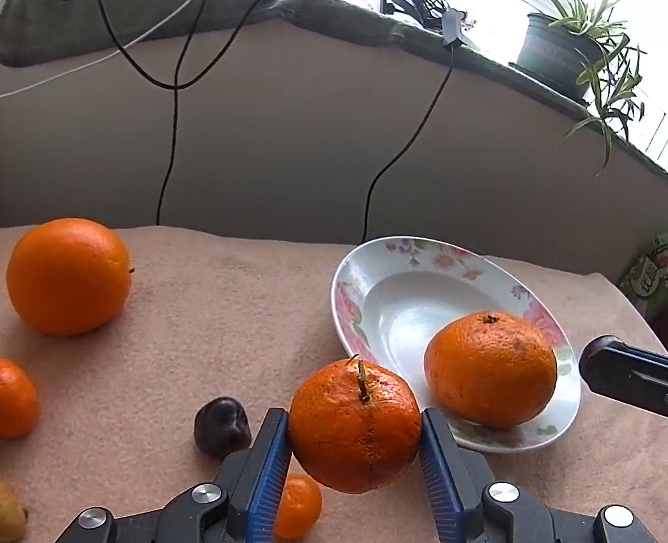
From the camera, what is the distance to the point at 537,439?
6.84 inches

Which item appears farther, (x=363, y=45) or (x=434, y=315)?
(x=363, y=45)

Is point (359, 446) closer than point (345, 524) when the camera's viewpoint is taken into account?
Yes

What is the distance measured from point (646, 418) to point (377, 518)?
0.28 meters

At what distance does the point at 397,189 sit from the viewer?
18.57 inches

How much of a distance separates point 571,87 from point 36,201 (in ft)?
2.39

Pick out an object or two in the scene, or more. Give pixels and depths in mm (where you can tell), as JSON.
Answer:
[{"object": "small mandarin", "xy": [5, 397]}, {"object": "tiny mandarin", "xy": [297, 506], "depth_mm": 133}, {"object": "potted plant", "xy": [554, 46], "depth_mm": 446}, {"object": "floral plate", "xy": [394, 301], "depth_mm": 265}, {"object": "dark plum", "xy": [221, 426], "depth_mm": 152}, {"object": "stemmed mandarin", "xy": [356, 426], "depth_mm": 96}]

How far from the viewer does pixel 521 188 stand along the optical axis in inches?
20.21

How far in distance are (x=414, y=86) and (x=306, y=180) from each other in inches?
6.33

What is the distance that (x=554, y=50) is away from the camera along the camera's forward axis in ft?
1.48

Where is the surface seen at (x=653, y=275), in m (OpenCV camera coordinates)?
(0.700, -0.015, 0.655)

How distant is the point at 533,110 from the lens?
0.44m

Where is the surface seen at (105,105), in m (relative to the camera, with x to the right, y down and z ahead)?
(-0.229, -0.173, 0.323)

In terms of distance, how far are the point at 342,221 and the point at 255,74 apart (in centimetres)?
20.9

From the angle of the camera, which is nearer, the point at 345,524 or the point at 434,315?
the point at 345,524

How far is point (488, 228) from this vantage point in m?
0.55

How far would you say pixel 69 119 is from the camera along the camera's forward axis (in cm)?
31.8

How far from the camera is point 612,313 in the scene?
1.229 feet
